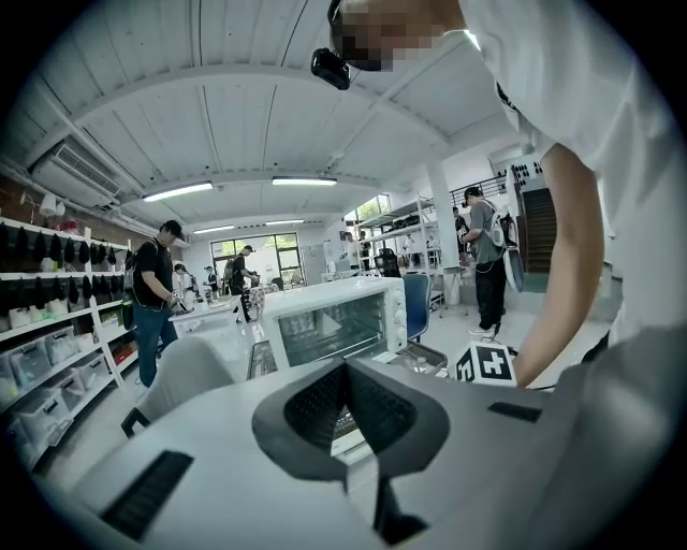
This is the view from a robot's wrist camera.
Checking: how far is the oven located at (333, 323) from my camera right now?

2.1 feet

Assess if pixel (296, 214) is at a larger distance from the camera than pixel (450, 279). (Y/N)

Y

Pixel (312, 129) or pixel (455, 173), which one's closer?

Pixel (312, 129)

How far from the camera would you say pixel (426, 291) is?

3.8 feet

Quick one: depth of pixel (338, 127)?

6.0 feet

